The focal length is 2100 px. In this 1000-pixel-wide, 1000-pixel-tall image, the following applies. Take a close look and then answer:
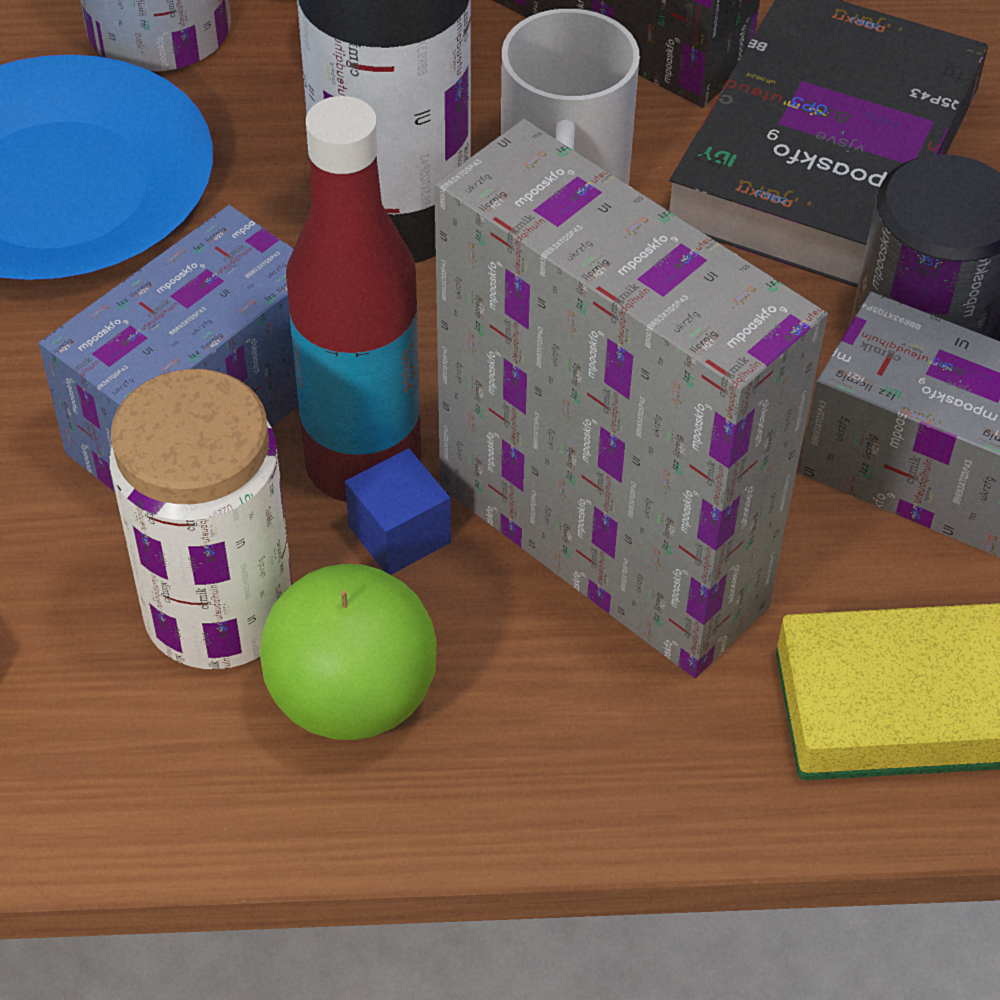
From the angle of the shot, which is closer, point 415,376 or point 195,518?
point 195,518

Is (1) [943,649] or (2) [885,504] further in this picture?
(2) [885,504]

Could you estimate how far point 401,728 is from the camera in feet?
3.219

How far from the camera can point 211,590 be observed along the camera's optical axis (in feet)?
3.091

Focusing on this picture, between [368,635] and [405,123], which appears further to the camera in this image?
[405,123]

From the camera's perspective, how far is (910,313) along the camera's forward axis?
104.4cm

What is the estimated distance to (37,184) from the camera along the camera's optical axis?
3.909ft

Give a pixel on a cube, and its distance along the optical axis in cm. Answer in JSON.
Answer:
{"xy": [398, 511], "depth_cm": 101.2}

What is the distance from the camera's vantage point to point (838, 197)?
45.26 inches

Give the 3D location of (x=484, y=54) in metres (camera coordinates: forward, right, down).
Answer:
(1.269, -0.009, -0.269)

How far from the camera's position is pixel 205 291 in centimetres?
103.0

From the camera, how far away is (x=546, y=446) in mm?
966

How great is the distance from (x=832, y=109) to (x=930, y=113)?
5.6cm

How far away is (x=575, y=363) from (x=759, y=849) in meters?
0.235

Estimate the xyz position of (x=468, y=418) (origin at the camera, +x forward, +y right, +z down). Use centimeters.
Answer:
(100.3, -1.5, -3.9)

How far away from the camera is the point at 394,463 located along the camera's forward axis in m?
1.030

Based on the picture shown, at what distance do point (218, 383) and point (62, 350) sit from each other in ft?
0.406

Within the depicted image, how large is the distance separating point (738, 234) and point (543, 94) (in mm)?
144

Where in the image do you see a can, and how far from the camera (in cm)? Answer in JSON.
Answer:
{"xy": [937, 241], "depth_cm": 102.4}
